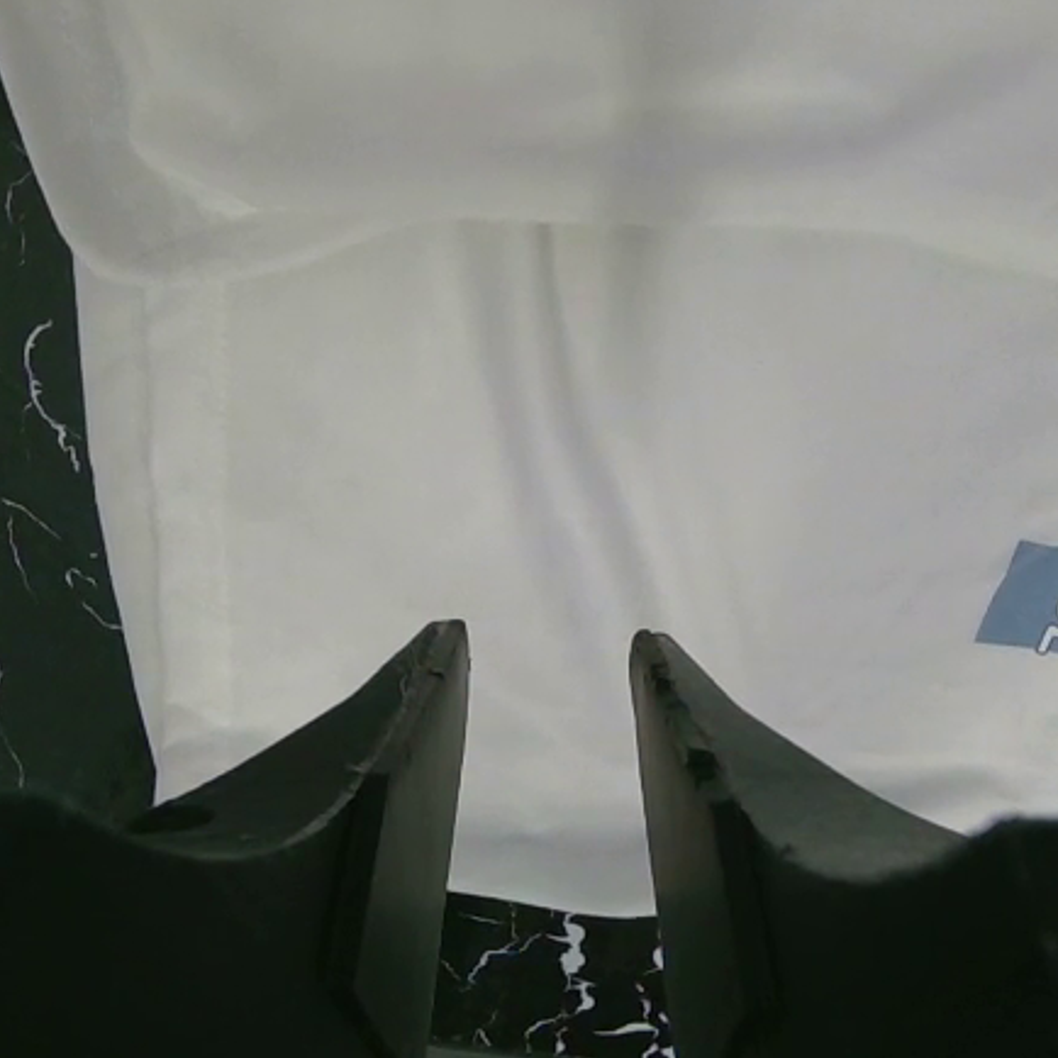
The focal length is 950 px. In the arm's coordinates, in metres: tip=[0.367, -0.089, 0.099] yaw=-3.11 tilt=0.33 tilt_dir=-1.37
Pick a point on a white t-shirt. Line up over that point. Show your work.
White t-shirt: at (820, 308)
Where the gripper would land: (575, 421)
Offset right in the picture ≈ 0.052 m
Offset up in the picture ≈ 0.029 m
Picture right, in the arm's axes = (cos(yaw), sin(yaw)) = (cos(-3.11), sin(-3.11)) = (-1.000, -0.032)
Picture up, in the arm's axes = (-sin(yaw), cos(yaw)) = (0.032, -1.000)
Move = offset right × picture right + offset up × picture up = 0.052 × (-1.000, -0.032) + 0.029 × (0.032, -1.000) = (-0.051, -0.031) m
New position = tip + move = (0.367, -0.089) + (-0.051, -0.031) = (0.316, -0.120) m
Distance to move = √((-0.051)² + (-0.031)²) = 0.060 m
Lined up before the move (within 0.02 m)? 0.060 ≥ 0.02, so no
